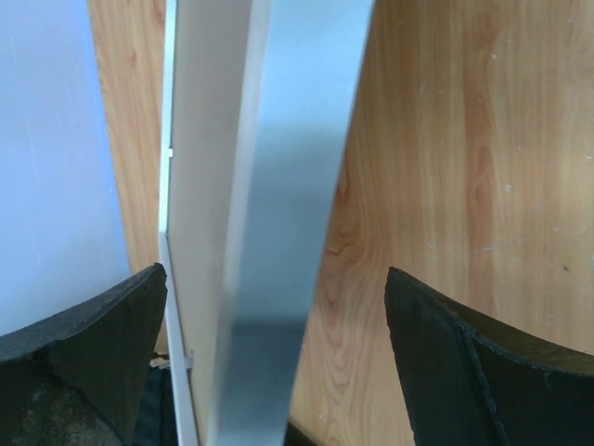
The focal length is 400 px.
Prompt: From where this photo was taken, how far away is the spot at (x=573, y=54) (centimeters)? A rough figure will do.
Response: 19 cm

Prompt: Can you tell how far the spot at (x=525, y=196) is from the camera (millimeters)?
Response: 216 mm

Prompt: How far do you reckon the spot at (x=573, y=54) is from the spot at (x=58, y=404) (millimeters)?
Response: 239 mm

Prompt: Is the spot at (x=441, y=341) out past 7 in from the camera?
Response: no

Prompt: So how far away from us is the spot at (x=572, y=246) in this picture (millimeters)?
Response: 207 mm

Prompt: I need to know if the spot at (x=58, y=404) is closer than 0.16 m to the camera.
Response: yes

